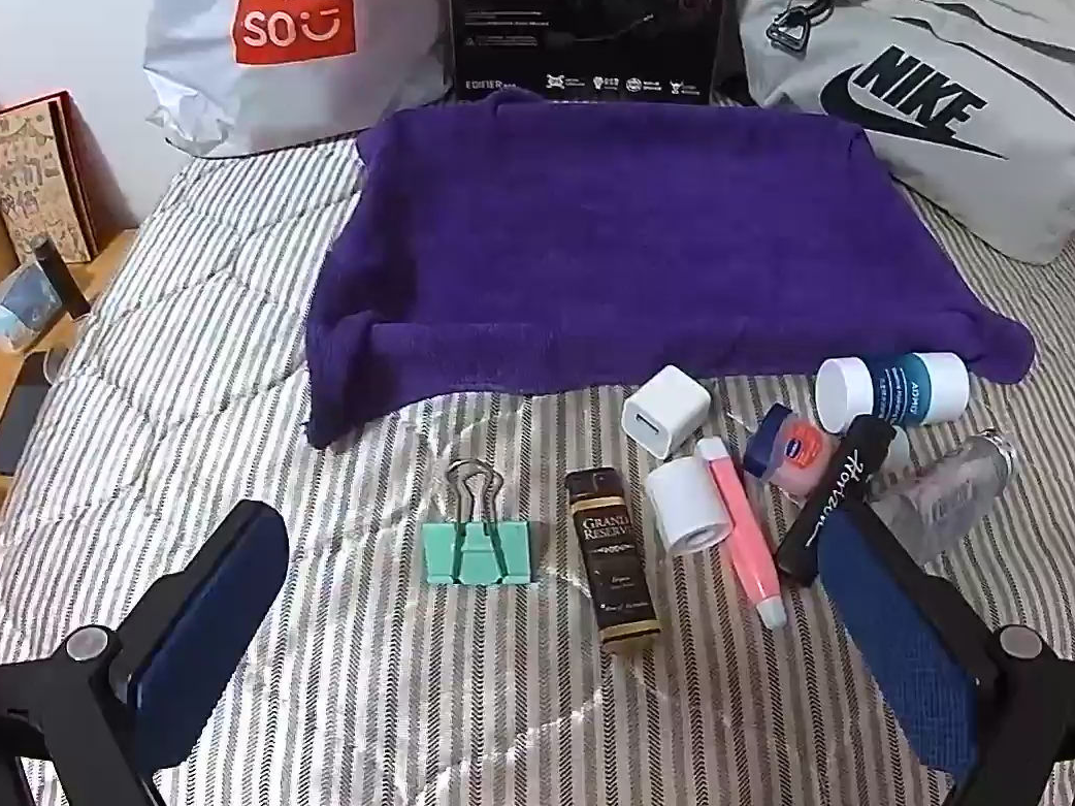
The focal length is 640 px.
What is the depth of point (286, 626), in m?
0.215
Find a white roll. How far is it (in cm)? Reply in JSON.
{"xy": [689, 503], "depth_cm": 23.2}
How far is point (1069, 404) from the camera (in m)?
0.287
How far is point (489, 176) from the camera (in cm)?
40.2
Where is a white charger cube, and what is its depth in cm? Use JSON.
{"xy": [665, 412], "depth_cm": 26.2}
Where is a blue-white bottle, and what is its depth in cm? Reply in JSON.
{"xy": [896, 389], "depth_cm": 26.0}
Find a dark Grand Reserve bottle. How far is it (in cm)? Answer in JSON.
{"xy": [614, 559], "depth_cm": 23.1}
